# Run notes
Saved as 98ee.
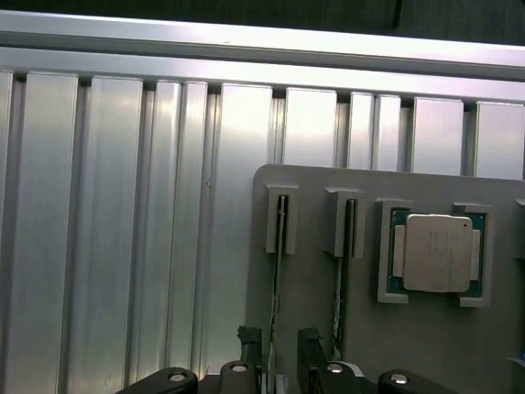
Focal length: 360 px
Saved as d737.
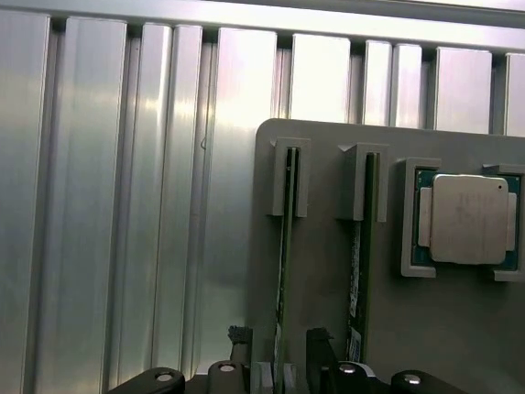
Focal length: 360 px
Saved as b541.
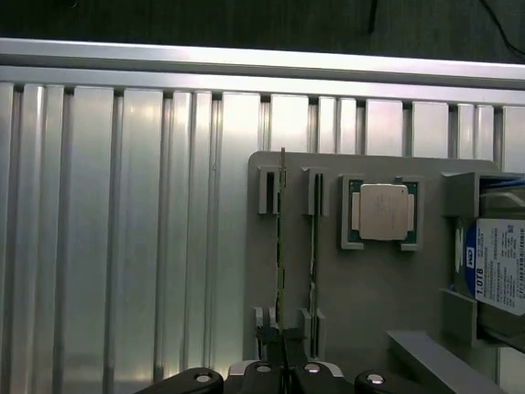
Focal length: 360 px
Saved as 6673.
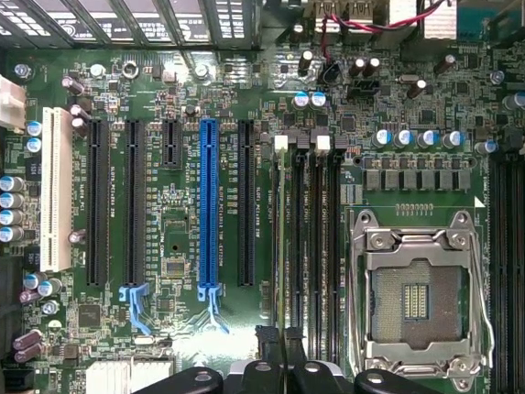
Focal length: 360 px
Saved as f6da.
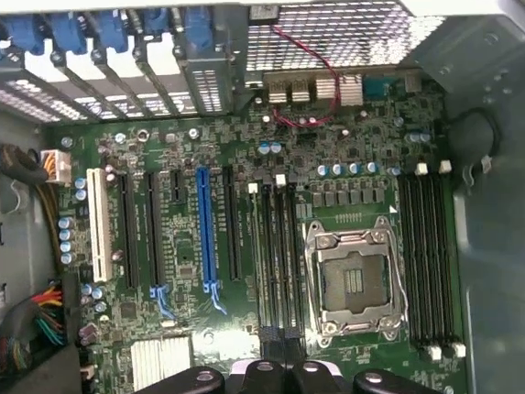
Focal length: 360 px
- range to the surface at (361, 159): 12 inches
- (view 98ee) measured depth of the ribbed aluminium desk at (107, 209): 9 inches
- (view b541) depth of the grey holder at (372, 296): 11 inches
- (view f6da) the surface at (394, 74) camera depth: 11 inches
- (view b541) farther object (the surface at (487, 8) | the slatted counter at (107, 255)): the surface at (487, 8)
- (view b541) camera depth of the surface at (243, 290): 11 inches
